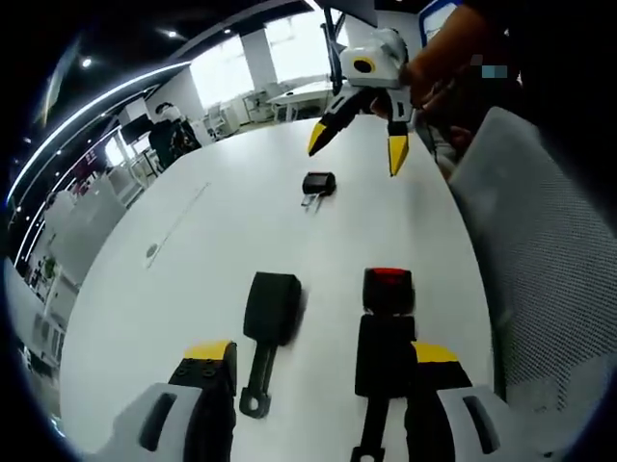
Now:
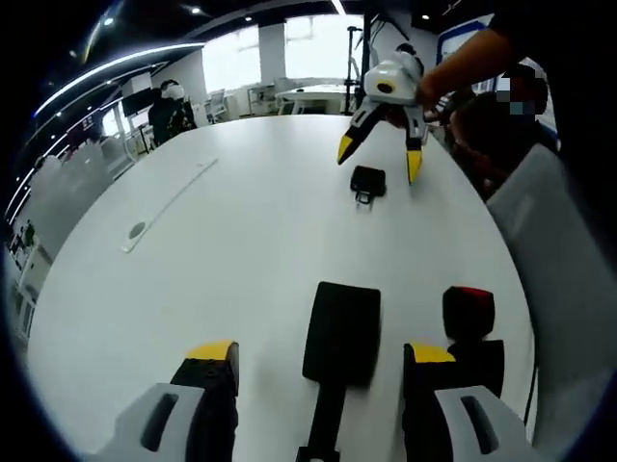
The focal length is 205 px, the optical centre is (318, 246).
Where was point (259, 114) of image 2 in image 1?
[258, 120]
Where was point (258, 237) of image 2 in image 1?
[234, 242]
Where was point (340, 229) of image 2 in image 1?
[291, 228]
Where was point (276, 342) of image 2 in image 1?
[238, 312]
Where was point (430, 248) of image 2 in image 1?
[366, 233]
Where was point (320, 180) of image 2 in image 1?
[284, 188]
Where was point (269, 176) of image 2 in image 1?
[246, 192]
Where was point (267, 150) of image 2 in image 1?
[248, 167]
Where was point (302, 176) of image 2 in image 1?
[271, 188]
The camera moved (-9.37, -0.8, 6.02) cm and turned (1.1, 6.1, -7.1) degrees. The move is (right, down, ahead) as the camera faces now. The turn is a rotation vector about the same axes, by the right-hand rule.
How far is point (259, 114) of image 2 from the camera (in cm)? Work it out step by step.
Match in image 1: (258, 120)
Lens distortion: too large to triangulate
Depth by eye ≈ 385.5 cm
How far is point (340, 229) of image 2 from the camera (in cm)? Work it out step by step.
Match in image 1: (291, 228)
Lens distortion: small
Corrected for the turn = (291, 228) rotated by (-1.1, -6.1, 7.1) degrees = (271, 227)
Parallax in x = 271 - 340 = -69 px
Pixels from centre = 271 - 318 = -47 px
Depth = (focal length * move right - pixels from centre * move ahead) / parallax = (205 * (-9.37) - (-47) * 6.02) / (-69) = (-1920.85 - (-282.94)) / (-69) = -1637.91 / (-69) = 23.7 cm
